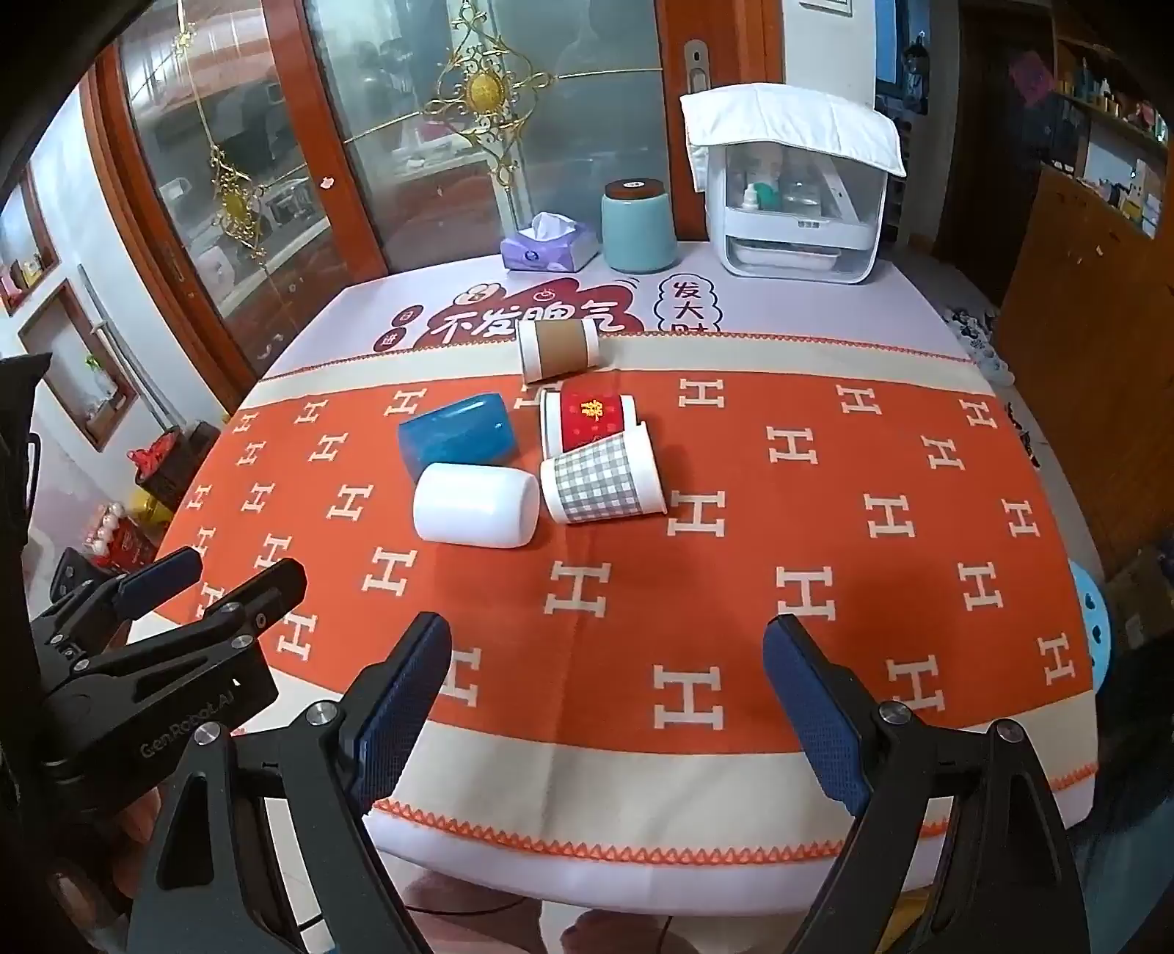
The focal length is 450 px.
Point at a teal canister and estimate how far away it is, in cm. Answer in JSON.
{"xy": [637, 210], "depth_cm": 55.0}
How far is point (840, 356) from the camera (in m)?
0.48
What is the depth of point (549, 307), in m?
0.60
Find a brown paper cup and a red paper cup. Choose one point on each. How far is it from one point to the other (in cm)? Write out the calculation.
Brown paper cup: at (552, 349), depth: about 45.6 cm
Red paper cup: at (572, 419), depth: about 37.0 cm
Gap across the image: about 9.8 cm
Depth gap = 45.6 - 37.0 = 8.6 cm
Distance = sqrt(gap across the image^2 + depth gap^2) = sqrt(9.8^2 + 8.6^2) = 13.0 cm
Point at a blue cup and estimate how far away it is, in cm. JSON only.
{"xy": [467, 432], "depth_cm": 39.5}
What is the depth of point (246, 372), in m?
1.07
